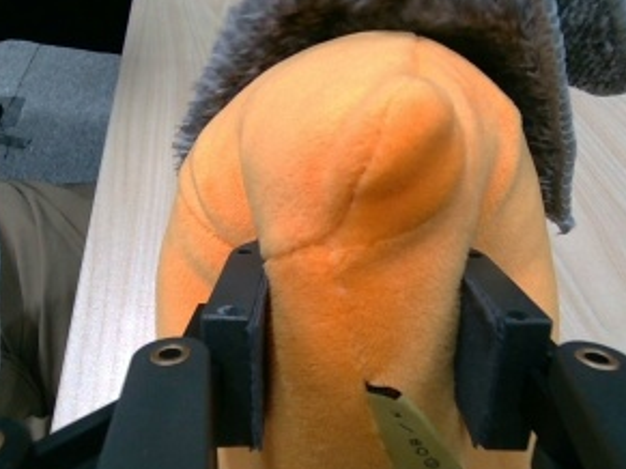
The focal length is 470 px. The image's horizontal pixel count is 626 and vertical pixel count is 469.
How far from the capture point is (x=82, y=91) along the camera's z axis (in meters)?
1.43

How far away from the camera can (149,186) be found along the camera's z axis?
0.24m

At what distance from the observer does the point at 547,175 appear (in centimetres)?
13.3

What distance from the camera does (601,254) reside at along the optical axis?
24.5 centimetres

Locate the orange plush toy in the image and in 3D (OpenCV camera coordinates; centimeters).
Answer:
(358,179), at (0.7, -0.9, 7.4)

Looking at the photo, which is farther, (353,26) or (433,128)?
(353,26)

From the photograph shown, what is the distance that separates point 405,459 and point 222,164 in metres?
0.07

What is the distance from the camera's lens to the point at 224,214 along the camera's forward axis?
0.10 m

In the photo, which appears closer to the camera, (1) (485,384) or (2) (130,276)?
(1) (485,384)

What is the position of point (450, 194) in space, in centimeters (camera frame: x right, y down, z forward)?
(2.4, -0.7, 8.1)

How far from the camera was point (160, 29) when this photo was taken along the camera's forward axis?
1.175ft

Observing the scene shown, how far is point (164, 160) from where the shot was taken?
258 millimetres

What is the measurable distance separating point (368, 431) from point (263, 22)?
0.368 ft

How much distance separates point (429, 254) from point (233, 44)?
0.316ft

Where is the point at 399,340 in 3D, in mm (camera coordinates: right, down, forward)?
(14, 18, 78)

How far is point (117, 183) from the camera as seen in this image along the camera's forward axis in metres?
0.24

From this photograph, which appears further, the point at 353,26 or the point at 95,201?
the point at 95,201

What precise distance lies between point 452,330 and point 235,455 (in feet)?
0.16
